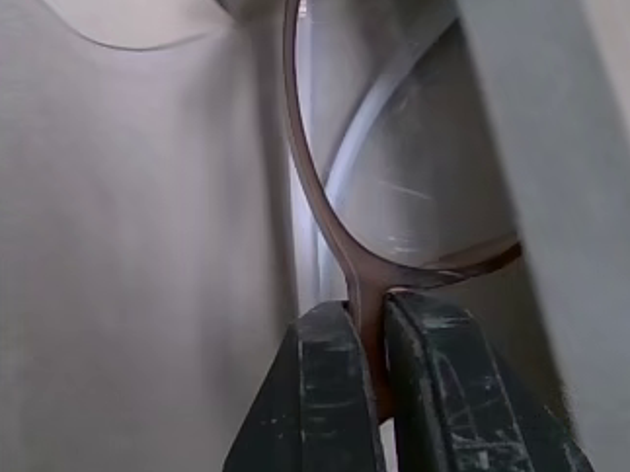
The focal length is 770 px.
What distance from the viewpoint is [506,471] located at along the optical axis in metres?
0.07

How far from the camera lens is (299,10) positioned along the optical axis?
0.13m

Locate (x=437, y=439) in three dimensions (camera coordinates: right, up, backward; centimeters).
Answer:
(1.1, -1.9, -7.1)

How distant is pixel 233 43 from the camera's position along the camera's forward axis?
14.1cm

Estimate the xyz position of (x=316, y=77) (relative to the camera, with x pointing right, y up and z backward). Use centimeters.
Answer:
(0.0, 2.6, -12.7)

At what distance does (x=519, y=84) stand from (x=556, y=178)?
0.046 feet

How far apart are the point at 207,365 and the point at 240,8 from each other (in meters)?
0.07

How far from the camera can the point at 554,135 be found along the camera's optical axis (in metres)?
0.10

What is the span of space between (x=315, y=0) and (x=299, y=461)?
0.09m

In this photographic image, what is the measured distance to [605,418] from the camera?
0.314 ft

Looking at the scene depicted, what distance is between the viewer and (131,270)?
12.5cm

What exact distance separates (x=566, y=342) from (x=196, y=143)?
69 mm

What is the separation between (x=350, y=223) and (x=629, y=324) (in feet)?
0.14

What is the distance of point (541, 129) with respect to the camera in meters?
0.10

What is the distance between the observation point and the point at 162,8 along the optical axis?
0.487ft

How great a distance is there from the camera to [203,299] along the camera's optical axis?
0.12 meters

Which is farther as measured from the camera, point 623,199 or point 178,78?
point 178,78

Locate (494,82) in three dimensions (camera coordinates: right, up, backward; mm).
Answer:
(25, 21, -107)

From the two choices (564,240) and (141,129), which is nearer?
(564,240)

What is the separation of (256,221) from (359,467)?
67 mm
